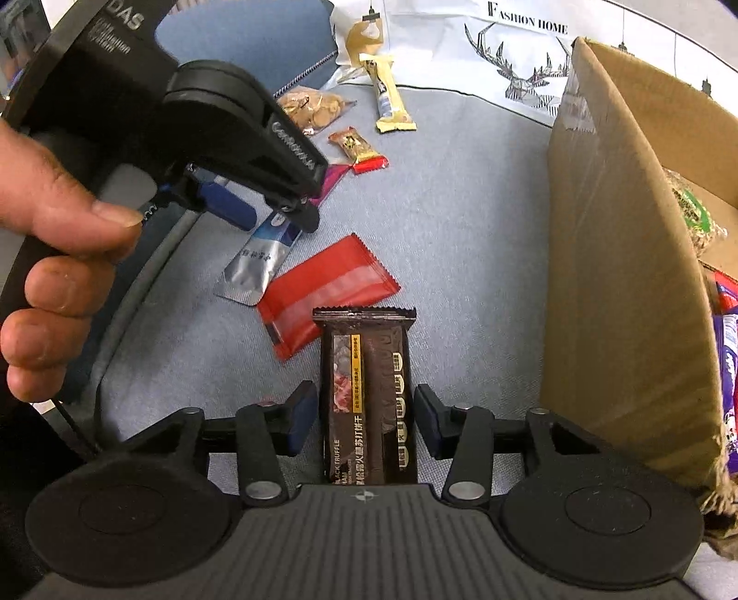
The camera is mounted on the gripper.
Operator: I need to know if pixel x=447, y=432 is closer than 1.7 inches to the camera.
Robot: nope
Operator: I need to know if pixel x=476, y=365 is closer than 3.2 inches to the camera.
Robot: nope
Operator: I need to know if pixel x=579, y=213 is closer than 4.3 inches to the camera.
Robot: nope
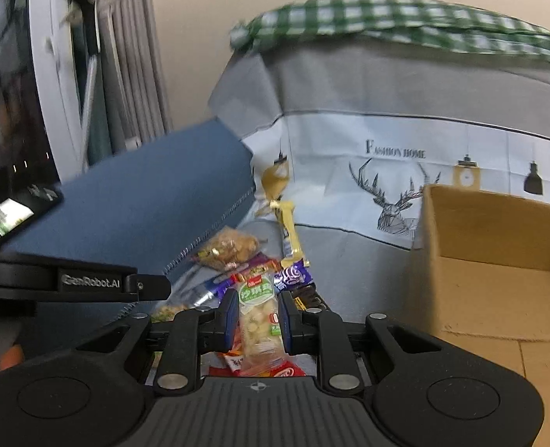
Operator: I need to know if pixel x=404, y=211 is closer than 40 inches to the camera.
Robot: yep
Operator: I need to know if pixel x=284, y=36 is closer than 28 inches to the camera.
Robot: yep
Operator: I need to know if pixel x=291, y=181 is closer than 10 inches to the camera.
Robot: nope
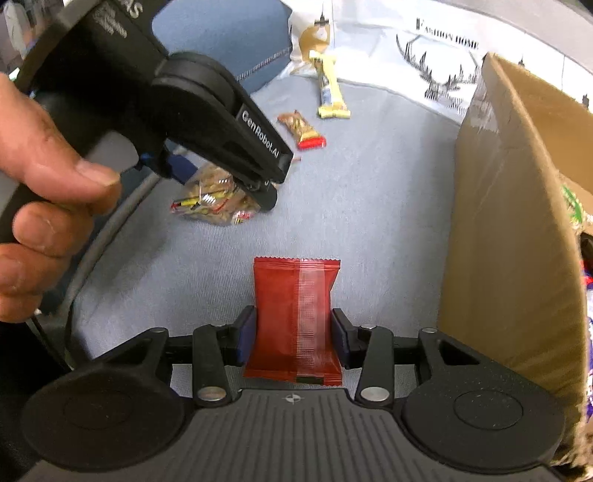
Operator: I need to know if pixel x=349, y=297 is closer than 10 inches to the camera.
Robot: yep
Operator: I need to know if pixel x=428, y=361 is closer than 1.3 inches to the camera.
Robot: nope
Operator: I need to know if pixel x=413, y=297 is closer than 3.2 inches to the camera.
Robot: nope
